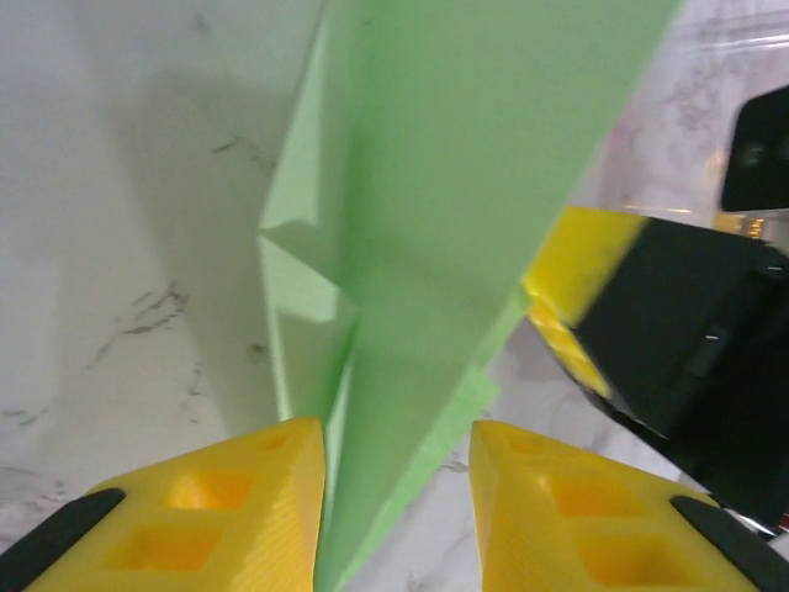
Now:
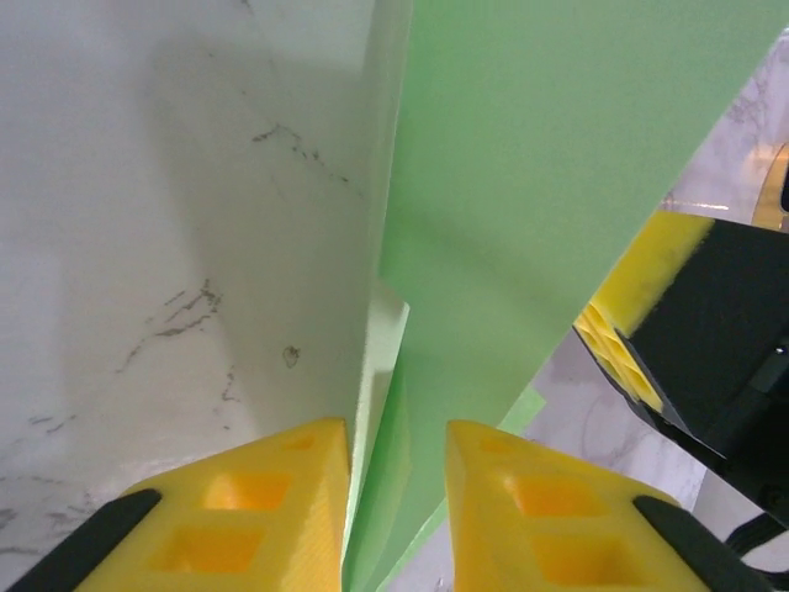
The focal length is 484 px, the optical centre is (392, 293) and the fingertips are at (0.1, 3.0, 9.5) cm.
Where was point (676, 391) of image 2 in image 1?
[620, 378]
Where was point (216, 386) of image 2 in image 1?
[183, 381]
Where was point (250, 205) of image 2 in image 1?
[213, 211]
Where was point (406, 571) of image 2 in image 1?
[375, 563]
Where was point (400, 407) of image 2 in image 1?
[361, 403]
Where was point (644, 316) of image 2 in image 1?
[587, 308]
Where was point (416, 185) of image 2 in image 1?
[364, 190]
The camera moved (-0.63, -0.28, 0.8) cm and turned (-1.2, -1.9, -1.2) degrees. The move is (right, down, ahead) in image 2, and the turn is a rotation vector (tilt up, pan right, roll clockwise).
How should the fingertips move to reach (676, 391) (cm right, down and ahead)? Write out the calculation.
Match in image 1: (620, 378)
Lens distortion: small
With the camera's turn undone = (620, 378) rotated by (1.2, 1.9, 1.2) degrees = (637, 374)
Shift in x = 637 - 676 = -39 px
Pixels from centre = 637 - 392 = 245 px
Depth = (focal length × move right - pixels from centre × move ahead) / shift = (484 × (-0.63) - 245 × 0.8) / (-39) = (-304.92 - 196) / (-39) = -500.92 / (-39) = 12.8 cm
Right of the camera = (x - centre x) × depth / focal length = (676 - 392) × 12.8 / 484 = 7.5 cm
Down from the camera = (y - centre y) × depth / focal length = (391 - 293) × 12.8 / 484 = 2.6 cm
From the fingertips = (right, down, depth) - fingertips = (7.5, 2.6, 12.8) - (0.1, 3.0, 9.5) = (7.4, -0.4, 3.3) cm
Is that point where the fingertips would close? no
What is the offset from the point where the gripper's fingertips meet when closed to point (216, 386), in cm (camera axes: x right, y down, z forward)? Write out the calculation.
Match in image 1: (183, 381)
Lens distortion: small
With the camera's turn undone = (183, 381) rotated by (1.2, 1.9, 1.2) degrees = (201, 365)
Shift in y = 365 - 386 = -21 px
Pixels from centre = 365 - 293 = 72 px
Depth = (focal length × move down - pixels from centre × move ahead) / shift = (484 × (-0.28) - 72 × 0.8) / (-21) = (-135.52 - 57.6) / (-21) = -193.12 / (-21) = 9.2 cm
Right of the camera = (x - centre x) × depth / focal length = (216 - 392) × 9.2 / 484 = -3.3 cm
Down from the camera = (y - centre y) × depth / focal length = (386 - 293) × 9.2 / 484 = 1.8 cm
From the fingertips = (right, down, depth) - fingertips = (-3.3, 1.8, 9.2) - (0.1, 3.0, 9.5) = (-3.4, -1.2, -0.3) cm
Is that point where the fingertips would close? maybe
